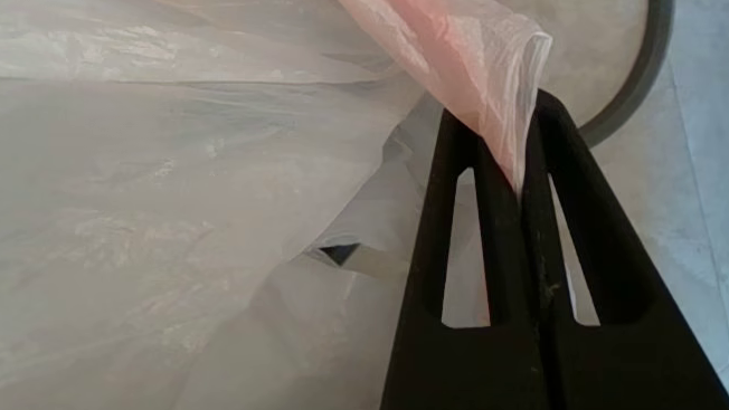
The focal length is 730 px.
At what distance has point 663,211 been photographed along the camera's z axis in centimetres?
74.2

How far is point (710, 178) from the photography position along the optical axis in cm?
75.2

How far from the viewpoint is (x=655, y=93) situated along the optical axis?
702 millimetres

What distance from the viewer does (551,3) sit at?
0.633 meters

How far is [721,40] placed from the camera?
2.350 ft

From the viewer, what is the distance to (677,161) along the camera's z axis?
0.732 m

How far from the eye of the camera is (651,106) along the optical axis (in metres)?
0.704

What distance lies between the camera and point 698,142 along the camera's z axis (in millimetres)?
735
